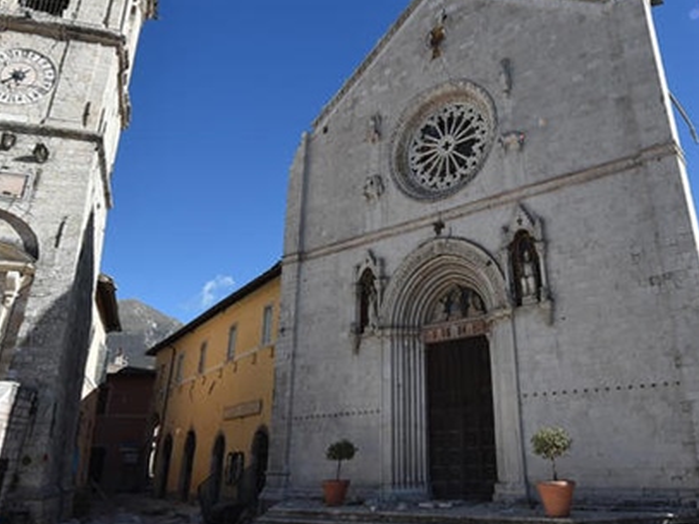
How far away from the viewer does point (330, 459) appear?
1417cm

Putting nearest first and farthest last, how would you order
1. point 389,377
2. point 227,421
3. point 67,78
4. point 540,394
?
point 540,394 → point 389,377 → point 67,78 → point 227,421

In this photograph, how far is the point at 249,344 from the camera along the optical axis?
20184 millimetres

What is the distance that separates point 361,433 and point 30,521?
6572 mm

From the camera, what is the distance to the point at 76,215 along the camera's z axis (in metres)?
15.4

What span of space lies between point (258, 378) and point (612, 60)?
12867mm

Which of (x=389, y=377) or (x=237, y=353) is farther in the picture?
(x=237, y=353)

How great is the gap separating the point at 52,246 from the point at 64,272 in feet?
2.37

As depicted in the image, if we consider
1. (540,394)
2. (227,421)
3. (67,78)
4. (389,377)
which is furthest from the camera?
(227,421)

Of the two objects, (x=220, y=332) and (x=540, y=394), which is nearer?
(x=540, y=394)

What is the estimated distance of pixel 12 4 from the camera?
17.9 metres

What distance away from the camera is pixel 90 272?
57.6 ft

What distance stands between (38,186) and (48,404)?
5.38 metres

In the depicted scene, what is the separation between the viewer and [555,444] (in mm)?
9920

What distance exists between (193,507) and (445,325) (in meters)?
11.9

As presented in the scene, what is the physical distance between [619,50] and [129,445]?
28976mm

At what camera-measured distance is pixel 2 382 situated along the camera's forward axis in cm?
1297

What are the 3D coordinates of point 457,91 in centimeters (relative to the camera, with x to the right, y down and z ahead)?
(282, -439, 1536)

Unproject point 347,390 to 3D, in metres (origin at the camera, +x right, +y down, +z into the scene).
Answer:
(0.03, 2.94, 14.85)

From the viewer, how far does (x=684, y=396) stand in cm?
1010

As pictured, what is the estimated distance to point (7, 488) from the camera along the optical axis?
1284 centimetres

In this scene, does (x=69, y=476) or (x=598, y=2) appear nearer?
(x=598, y=2)

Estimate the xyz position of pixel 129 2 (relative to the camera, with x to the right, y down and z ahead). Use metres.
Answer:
(-6.63, -7.94, 18.65)
